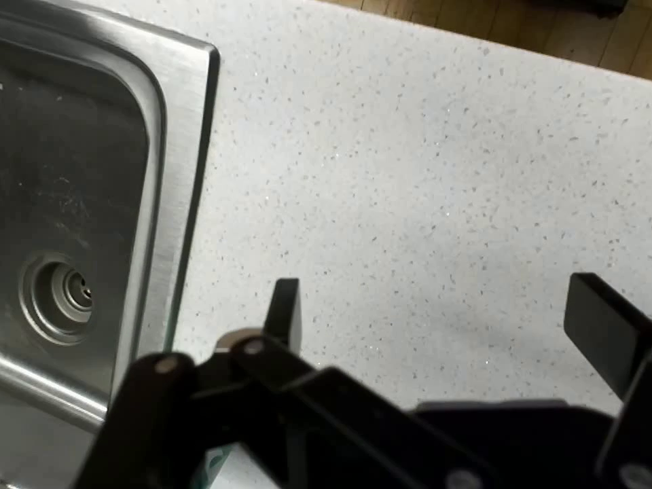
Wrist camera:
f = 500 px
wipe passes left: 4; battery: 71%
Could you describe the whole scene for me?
The camera looks down on a pale countertop with a stainless steel sink on the left. Black gripper parts reach in from the bottom and right, and a bit of wooden floor shows at the top right. Something partly hidden sits behind the gripper near the sink.
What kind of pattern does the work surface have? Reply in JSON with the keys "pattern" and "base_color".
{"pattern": "speckled", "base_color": "white"}
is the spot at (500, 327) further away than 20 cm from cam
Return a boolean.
true
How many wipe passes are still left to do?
4 passes
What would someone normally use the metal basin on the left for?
Washing dishes or hands
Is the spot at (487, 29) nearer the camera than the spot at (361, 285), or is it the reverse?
spot at (361, 285)
